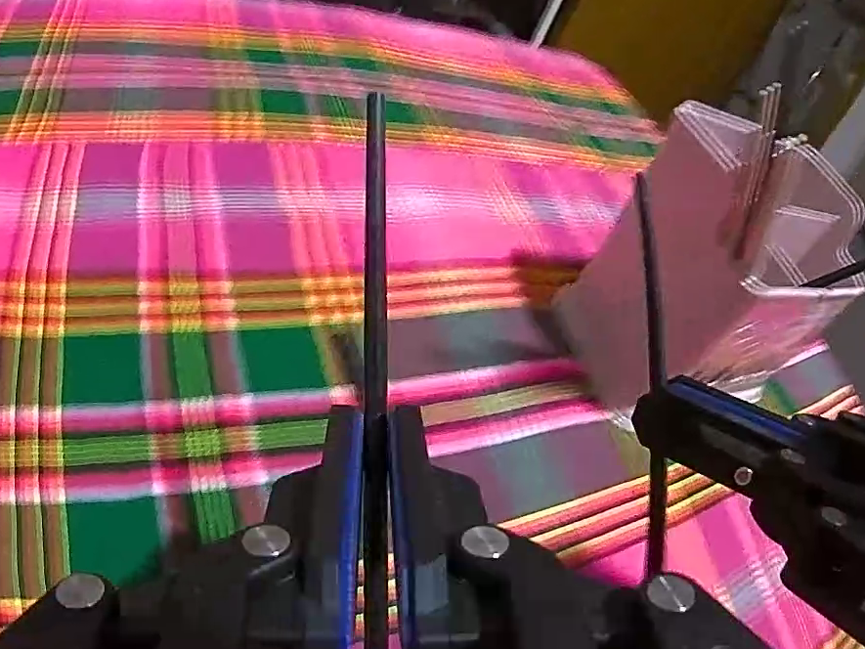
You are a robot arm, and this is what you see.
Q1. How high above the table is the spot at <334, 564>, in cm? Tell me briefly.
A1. Its height is 13.7 centimeters.

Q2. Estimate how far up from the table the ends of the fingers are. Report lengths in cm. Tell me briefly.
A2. I'd estimate 10.7 centimeters.

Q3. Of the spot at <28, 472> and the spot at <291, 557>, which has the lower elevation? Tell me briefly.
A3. The spot at <28, 472> is lower.

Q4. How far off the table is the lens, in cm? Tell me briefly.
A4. It's 22.0 centimeters up.

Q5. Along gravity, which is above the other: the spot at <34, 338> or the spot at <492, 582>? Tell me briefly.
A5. The spot at <492, 582> is higher.

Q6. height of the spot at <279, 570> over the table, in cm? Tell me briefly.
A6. It's 13.5 centimeters up.

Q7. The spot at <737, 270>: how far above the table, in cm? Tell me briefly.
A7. Its height is 10.9 centimeters.

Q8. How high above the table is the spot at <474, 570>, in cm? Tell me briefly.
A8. It's 14.5 centimeters up.

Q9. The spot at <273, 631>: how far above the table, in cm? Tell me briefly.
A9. It's 13.7 centimeters up.

